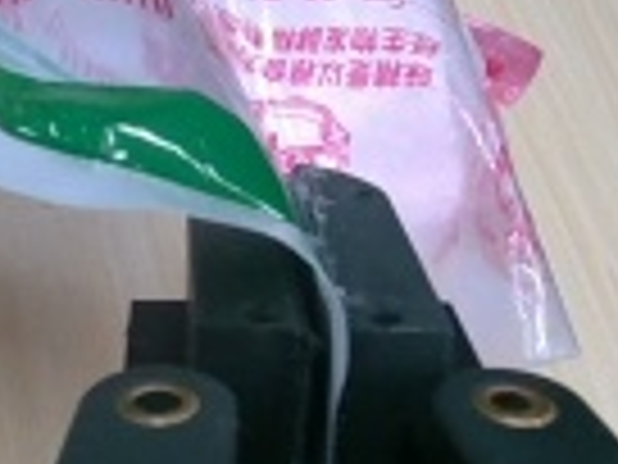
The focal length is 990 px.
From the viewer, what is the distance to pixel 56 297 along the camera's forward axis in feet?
0.911

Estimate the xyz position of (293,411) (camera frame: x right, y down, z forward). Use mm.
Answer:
(-2, 14, 80)

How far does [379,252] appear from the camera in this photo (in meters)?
0.094

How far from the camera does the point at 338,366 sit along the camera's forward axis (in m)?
0.081

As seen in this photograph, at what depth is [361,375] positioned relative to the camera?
0.080 metres

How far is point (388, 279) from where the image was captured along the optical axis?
3.50 inches

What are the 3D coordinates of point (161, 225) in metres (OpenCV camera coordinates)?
(-0.048, -0.002, 0.312)

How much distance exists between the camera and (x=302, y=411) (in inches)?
3.17

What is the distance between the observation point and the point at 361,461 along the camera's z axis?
8.1 cm

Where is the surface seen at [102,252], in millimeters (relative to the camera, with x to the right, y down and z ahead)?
(-63, 6, 294)

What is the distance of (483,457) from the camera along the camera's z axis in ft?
0.224

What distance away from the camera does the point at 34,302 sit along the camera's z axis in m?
0.273
